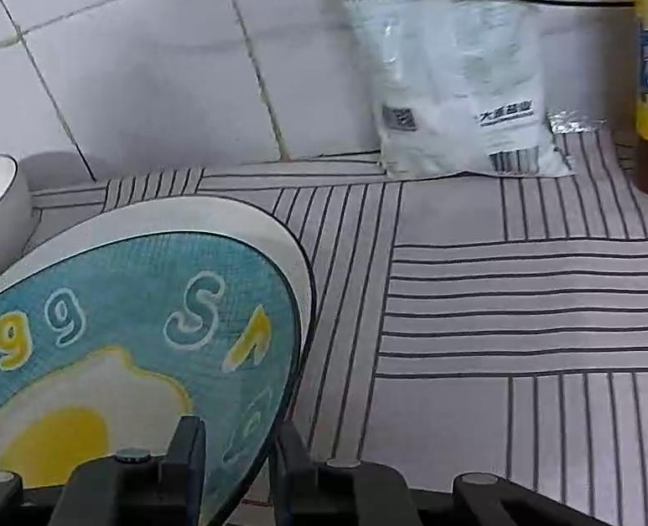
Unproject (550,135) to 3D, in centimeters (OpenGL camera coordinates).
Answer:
(12.0, 6.7, -30.8)

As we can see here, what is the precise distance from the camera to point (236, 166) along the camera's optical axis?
0.400 metres

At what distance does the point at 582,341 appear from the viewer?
0.790 ft

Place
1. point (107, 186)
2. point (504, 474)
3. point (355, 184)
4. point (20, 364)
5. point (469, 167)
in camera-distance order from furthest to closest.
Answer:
point (107, 186) > point (355, 184) > point (469, 167) > point (20, 364) > point (504, 474)

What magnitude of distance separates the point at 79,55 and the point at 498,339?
306mm

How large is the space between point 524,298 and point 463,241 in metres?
0.047

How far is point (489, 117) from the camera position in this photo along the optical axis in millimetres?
295

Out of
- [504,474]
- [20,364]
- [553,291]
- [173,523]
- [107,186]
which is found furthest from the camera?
[107,186]

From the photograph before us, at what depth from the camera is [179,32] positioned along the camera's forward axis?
0.350 m

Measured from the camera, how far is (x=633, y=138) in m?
0.333

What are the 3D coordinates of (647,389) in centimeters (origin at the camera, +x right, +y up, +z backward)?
(12.8, -4.7, -21.6)

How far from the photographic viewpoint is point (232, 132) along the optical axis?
0.396m

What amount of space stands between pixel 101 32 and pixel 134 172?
0.365 feet

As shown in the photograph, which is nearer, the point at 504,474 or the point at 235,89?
the point at 504,474

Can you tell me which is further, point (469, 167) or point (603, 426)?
point (469, 167)

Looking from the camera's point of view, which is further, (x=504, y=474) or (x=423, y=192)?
(x=423, y=192)

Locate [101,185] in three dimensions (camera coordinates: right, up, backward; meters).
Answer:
(-0.157, 0.056, -0.421)

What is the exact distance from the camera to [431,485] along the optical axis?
0.689ft

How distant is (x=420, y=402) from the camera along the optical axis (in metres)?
0.238

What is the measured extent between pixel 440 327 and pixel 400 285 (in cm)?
3.2

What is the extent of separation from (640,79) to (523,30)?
0.062 meters

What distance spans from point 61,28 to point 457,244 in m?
0.276

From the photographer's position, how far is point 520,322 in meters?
0.257
